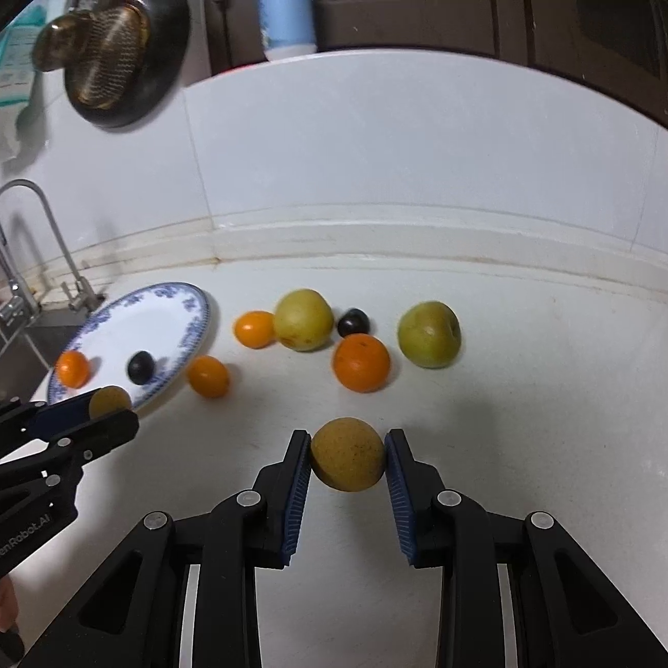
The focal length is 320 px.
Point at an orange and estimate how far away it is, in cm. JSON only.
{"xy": [361, 363], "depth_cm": 20.8}
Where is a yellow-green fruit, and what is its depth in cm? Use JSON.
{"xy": [347, 450], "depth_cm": 10.6}
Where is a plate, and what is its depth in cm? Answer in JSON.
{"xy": [161, 318], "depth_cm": 30.8}
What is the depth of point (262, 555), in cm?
6.6
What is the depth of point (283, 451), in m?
0.197
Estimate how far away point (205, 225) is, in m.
0.373
